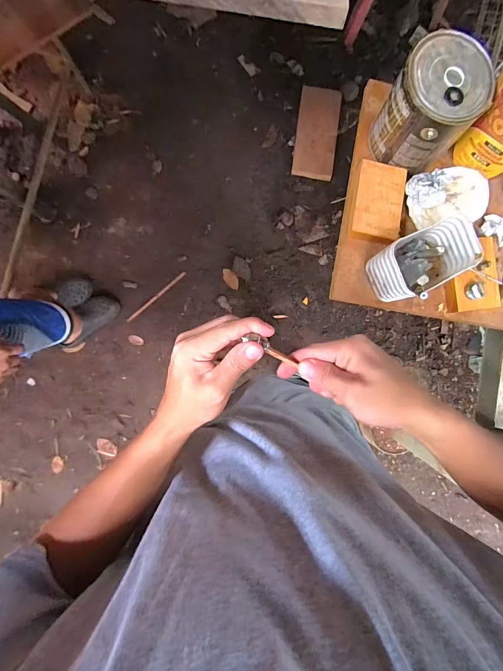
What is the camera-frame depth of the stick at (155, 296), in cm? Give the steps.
Edge pixels: (127, 322), (186, 272)
Actual size across the line of sight ≈ 32.7 cm
Size in the image = sqrt((186 - 127)^2 + (322 - 272)^2) = 77 px
Focal length ≈ 330 px
Depth = focal length * actual size / size in the image = 330 * 32.7 / 77 = 140.1 cm
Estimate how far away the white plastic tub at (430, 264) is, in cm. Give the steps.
Edge pixels: (370, 285), (478, 239)
Actual size across the line of sight ≈ 23.8 cm
Size in the image = sqrt((478 - 370)^2 + (285 - 239)^2) = 117 px
Depth = focal length * actual size / size in the image = 330 * 23.8 / 117 = 67.1 cm
